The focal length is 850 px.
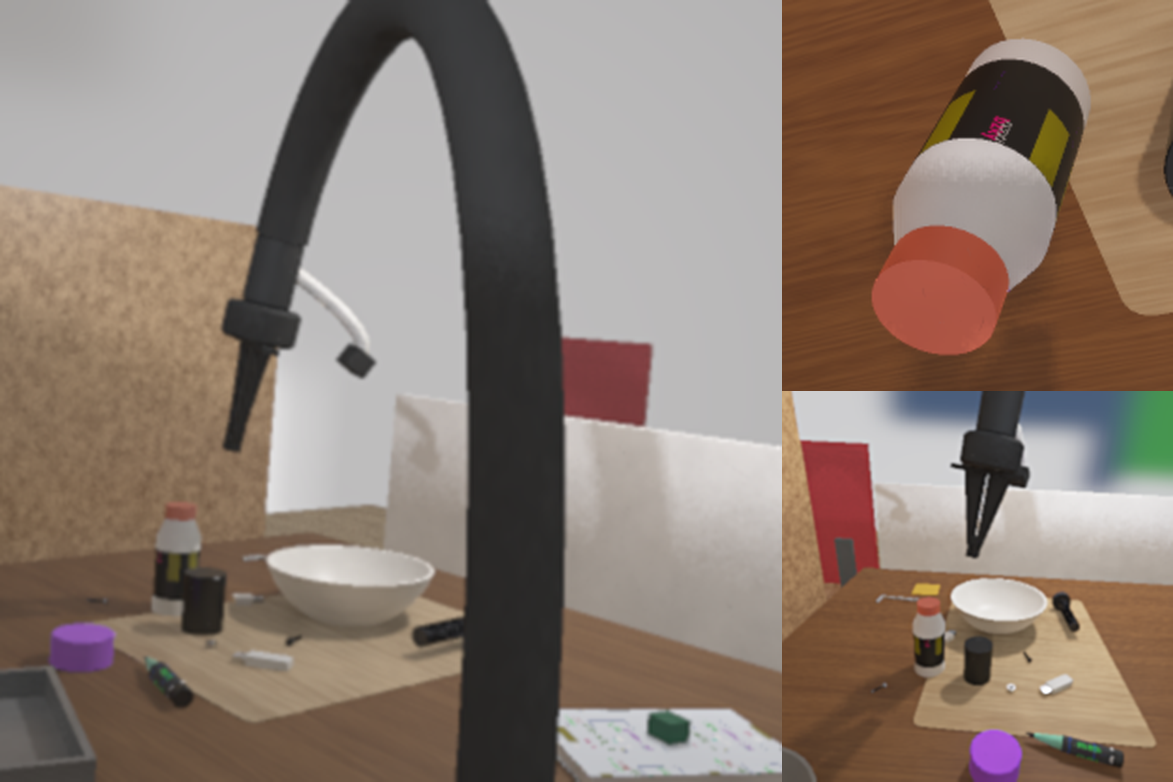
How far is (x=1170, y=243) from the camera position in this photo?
308mm

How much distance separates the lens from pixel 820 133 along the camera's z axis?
0.321 meters

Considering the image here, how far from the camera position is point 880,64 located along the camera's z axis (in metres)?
0.297

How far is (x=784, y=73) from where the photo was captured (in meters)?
0.310

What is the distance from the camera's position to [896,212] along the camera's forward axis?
22.5 cm

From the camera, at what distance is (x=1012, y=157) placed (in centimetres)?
22.3
